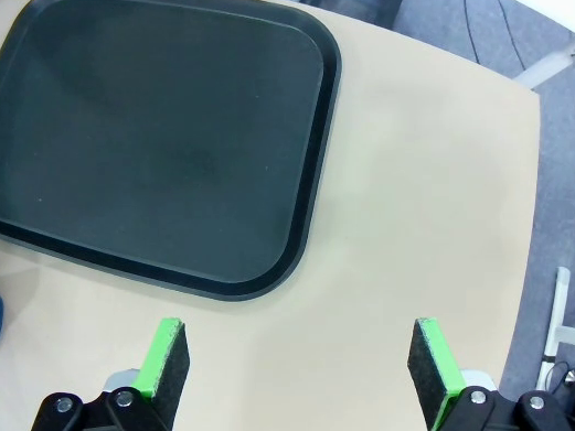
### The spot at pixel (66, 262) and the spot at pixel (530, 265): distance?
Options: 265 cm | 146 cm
146 cm

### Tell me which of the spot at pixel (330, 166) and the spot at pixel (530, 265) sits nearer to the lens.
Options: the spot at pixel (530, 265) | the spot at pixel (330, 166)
the spot at pixel (330, 166)

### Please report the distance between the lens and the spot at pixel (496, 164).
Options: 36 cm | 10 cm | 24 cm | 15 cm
36 cm

